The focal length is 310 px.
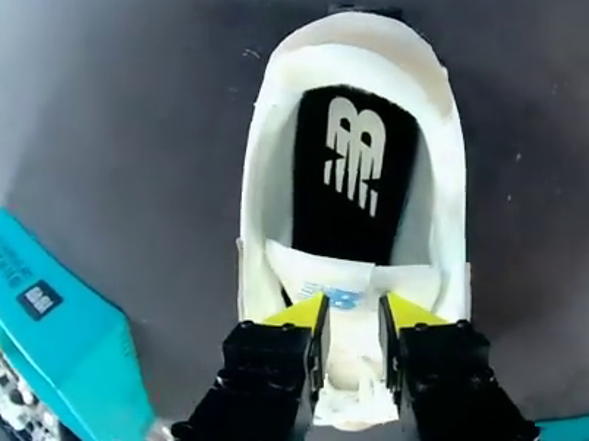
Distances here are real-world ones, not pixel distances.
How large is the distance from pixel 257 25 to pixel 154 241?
199mm

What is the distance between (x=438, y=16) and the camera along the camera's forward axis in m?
0.141

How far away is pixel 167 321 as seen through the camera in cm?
30.4

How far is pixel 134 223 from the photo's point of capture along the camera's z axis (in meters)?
0.265

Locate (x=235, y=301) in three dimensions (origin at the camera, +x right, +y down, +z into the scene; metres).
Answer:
(-0.053, 0.070, 0.261)

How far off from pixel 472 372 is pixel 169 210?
23.9 centimetres

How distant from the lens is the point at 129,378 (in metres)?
0.351

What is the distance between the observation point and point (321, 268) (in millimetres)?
111

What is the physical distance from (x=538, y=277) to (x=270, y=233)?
0.676 feet

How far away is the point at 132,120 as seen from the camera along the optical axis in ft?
0.741

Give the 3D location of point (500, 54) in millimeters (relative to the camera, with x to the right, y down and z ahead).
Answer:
(123, -99, 138)

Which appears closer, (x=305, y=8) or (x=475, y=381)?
(x=475, y=381)

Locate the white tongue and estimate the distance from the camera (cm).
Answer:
(346,274), 11.0 cm

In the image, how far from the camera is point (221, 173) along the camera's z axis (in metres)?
0.219

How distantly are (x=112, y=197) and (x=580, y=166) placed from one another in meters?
0.394

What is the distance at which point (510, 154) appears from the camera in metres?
0.159

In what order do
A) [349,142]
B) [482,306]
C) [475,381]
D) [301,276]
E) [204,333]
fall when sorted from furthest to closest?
[204,333], [482,306], [349,142], [301,276], [475,381]

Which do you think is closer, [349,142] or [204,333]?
[349,142]
